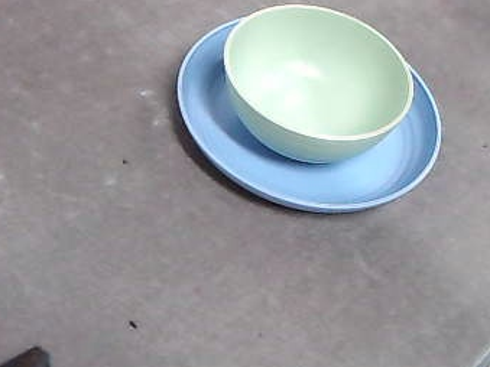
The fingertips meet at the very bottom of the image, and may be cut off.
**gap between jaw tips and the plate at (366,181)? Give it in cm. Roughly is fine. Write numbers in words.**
thirty-six centimetres

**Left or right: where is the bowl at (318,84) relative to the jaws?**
right

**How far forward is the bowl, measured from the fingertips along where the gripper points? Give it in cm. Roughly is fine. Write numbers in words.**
forty-three centimetres

